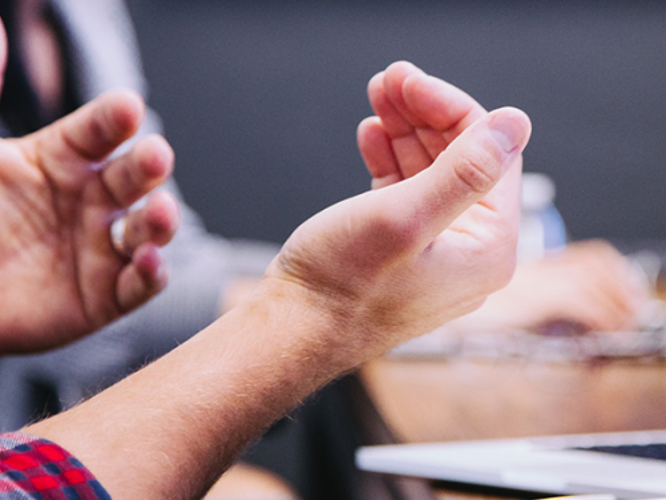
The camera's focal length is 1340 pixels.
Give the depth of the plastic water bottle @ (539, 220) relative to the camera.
Roughly 1.50 meters from the viewpoint.
